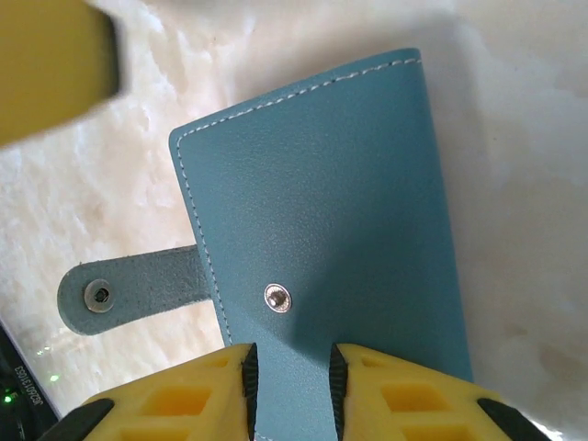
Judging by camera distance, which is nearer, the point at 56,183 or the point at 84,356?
the point at 56,183

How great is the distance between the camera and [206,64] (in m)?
0.127

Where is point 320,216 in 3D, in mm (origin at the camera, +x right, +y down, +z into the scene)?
(6, -2, 85)

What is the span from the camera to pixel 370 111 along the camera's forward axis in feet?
0.245

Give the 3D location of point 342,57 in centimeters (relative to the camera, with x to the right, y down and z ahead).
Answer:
(1.3, -4.5, 9.7)

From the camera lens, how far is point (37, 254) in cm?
25.2

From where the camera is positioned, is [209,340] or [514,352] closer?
[514,352]

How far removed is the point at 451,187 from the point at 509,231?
0.053 feet

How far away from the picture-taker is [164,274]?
0.114 metres

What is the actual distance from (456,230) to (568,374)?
3.9 centimetres

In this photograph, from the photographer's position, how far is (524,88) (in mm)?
75

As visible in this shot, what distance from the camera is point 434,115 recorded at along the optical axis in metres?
0.087

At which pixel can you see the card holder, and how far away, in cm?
(340, 184), 8.1 cm

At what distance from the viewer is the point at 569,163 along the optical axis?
7.3cm

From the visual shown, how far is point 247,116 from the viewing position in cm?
9.0

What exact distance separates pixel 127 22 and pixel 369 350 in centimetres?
15.7

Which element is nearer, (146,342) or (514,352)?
(514,352)
